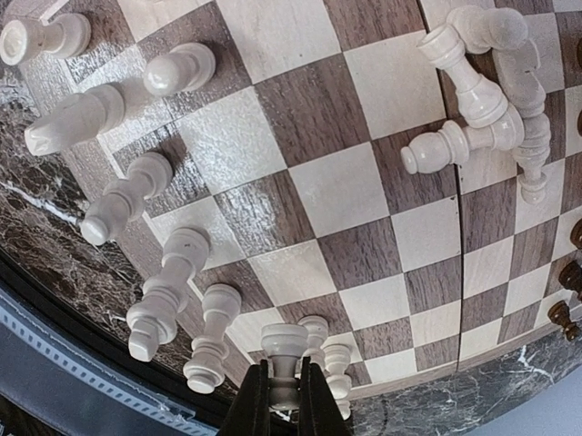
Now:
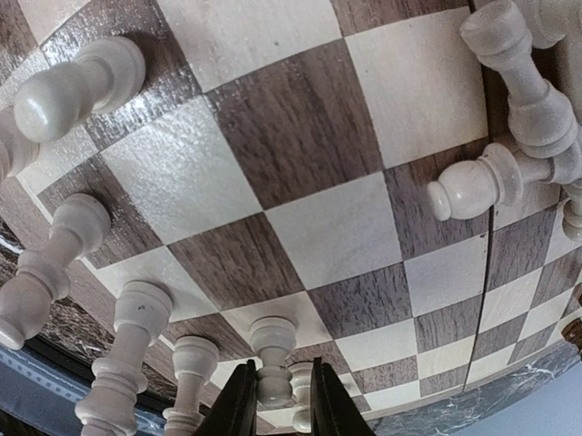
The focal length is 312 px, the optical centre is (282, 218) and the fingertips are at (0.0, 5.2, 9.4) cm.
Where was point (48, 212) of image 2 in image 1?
[120, 168]
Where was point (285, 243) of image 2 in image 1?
[302, 195]
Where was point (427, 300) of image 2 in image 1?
[413, 256]
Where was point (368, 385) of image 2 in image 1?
[368, 349]
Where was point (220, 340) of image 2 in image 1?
[244, 288]
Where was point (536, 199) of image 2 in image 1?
[496, 170]
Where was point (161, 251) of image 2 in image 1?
[208, 200]
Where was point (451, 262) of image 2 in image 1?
[429, 220]
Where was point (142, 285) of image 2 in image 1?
[187, 231]
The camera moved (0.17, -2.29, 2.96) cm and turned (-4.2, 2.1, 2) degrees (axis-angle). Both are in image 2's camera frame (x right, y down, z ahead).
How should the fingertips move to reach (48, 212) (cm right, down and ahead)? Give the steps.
Same point in image 1: (120, 168)
Lens distortion: too large to triangulate
Depth by eye ≈ 7.4 cm
Right of the camera ≈ -6.9 cm
Down from the camera ≈ -0.2 cm
From the fingertips = (right, down, depth) - fingertips = (-6.9, -0.2, 7.4) - (0.0, 5.2, 9.4) = (-6.9, -5.4, -2.0) cm
Between the fingers? no
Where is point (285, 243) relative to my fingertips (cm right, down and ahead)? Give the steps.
Same point in image 1: (302, 195)
Lens distortion: small
With the camera's turn undone = (302, 195) rotated by (4.2, -2.1, -2) degrees = (289, 171)
Shift in y = 171 - 243 = -72 px
Pixels from centre = 171 - 218 = -47 px
Depth = (focal length × move down - pixels from centre × move ahead) / shift = (312 × (-2.29) - (-47) × 2.96) / (-72) = (-714.48 - (-139.12)) / (-72) = -575.36 / (-72) = 8.0 cm
Right of the camera = (x - centre x) × depth / focal length = (285 - 282) × 8.0 / 312 = 0.1 cm
Down from the camera = (y - centre y) × depth / focal length = (243 - 218) × 8.0 / 312 = 0.6 cm
From the fingertips = (right, down, depth) - fingertips = (0.1, 0.6, 8.0) - (0.0, 5.2, 9.4) = (0.1, -4.6, -1.4) cm
Between the fingers? no
